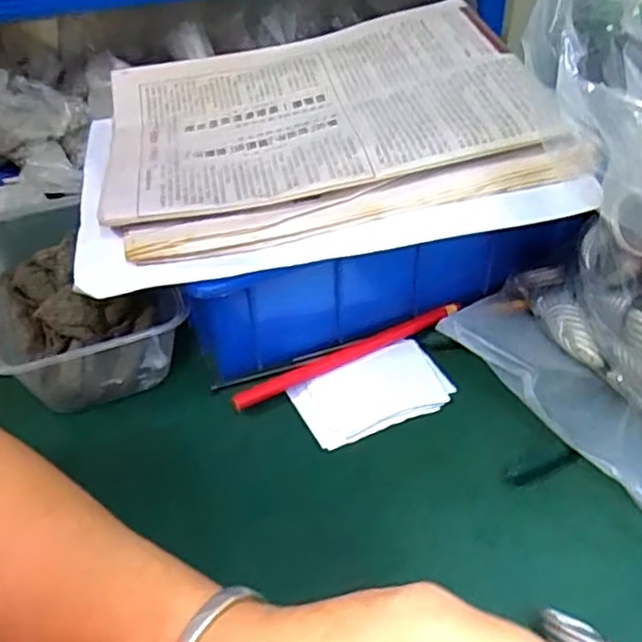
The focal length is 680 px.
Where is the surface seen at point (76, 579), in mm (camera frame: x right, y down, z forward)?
(-82, 86, 226)

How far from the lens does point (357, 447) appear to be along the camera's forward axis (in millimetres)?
379

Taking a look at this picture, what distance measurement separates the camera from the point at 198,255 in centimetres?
36.2

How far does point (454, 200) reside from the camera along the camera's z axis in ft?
1.23

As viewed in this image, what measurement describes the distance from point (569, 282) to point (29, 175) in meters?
1.82

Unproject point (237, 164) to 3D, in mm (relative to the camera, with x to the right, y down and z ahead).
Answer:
(-50, -93, 403)

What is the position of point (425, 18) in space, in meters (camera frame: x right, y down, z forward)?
(0.077, -0.223, 0.496)

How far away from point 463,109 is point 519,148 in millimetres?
45

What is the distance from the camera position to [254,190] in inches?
14.79

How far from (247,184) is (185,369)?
0.12m

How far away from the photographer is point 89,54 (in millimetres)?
1999

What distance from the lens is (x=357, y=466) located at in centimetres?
37.3

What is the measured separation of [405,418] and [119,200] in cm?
20.1

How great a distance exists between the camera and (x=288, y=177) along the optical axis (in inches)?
15.01

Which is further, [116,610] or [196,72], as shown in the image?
[196,72]

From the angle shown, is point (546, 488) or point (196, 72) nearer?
point (546, 488)

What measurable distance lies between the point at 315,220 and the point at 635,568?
23.6 cm

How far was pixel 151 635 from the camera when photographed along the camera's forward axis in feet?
0.69

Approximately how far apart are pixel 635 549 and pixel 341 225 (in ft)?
0.72

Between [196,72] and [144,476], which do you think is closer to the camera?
[144,476]

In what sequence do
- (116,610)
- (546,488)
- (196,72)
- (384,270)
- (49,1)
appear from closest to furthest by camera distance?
(116,610) < (546,488) < (384,270) < (196,72) < (49,1)

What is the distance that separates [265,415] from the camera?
39.4cm

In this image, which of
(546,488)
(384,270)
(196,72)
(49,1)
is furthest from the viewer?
(49,1)
